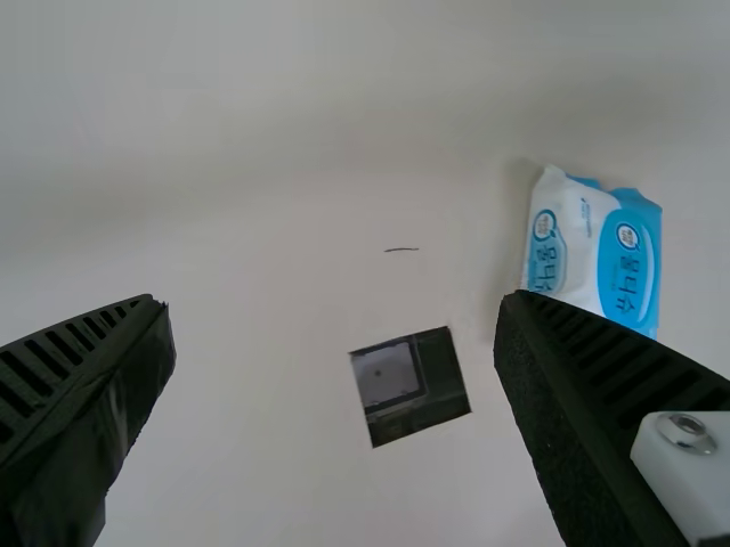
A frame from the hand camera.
What's the depth of the surface at x=330, y=445 in this frame? about 26.4 cm
What's the depth of the pack seen at x=599, y=251 in this frame? about 26.8 cm
What's the depth of the surface at x=597, y=293 in this frame? about 26.4 cm
What's the depth of the surface at x=704, y=307 in this frame? about 35.6 cm
